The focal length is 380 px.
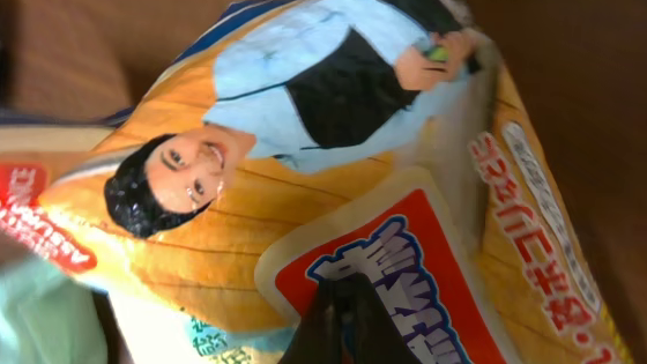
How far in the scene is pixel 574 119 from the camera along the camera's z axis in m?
0.112

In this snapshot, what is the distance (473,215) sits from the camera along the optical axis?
3.29 inches

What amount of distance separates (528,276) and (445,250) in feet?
0.069

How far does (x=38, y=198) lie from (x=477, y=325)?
9.4 cm

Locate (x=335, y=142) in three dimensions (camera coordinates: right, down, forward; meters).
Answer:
(0.003, -0.008, 0.076)

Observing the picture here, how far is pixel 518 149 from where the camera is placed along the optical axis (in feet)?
0.278

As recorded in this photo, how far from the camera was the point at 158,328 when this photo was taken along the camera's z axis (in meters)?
0.082

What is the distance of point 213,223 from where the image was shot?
0.073m

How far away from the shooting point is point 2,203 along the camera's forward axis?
0.068 metres

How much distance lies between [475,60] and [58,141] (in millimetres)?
90

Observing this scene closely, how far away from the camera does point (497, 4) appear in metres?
0.110

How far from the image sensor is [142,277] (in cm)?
7.3

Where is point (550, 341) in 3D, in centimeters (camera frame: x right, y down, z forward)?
(5.4, 3.8, 8.7)

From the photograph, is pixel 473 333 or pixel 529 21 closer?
pixel 473 333

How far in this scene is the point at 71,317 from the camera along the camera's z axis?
0.355 feet

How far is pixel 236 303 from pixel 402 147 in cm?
4.8

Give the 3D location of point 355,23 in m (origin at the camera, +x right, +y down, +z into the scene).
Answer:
(0.007, -0.033, 0.077)

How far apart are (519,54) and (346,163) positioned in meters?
0.073

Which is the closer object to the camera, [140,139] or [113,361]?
[140,139]

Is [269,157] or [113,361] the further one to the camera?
[113,361]

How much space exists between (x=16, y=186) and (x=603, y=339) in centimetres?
12.8
